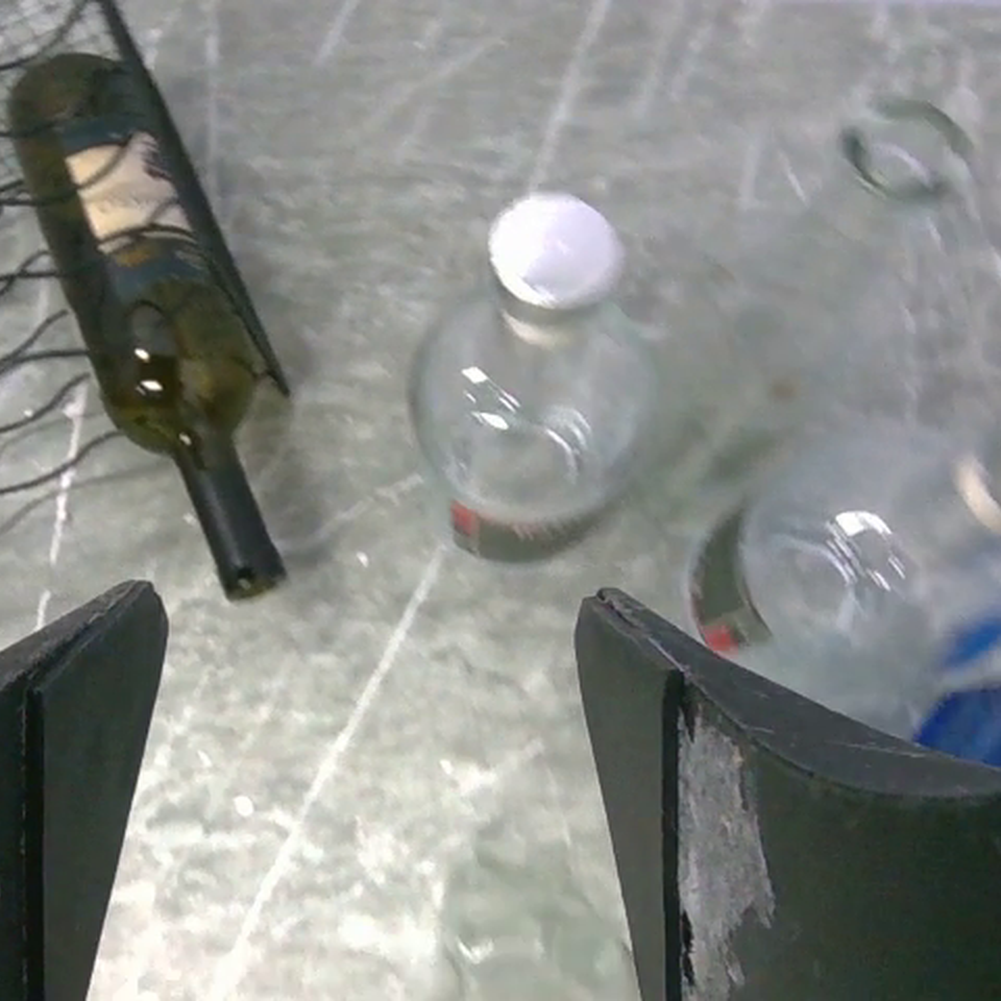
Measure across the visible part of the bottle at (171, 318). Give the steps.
True span ≈ 7.1 cm
Opposite edges: (89, 354), (229, 293)
Span in pixels = √((229 − 89)² + (354 − 293)²) = 153 px
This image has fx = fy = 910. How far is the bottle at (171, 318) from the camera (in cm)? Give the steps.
Distance from the camera = focal length × true span / span in pixels = 910 × 7.1 / 153 = 42.2 cm
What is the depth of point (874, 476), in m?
0.29
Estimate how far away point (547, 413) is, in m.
0.31
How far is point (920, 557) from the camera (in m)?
0.28
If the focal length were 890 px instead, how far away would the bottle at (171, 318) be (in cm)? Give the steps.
Distance from the camera = focal length × true span / span in pixels = 890 × 7.1 / 153 = 41.3 cm
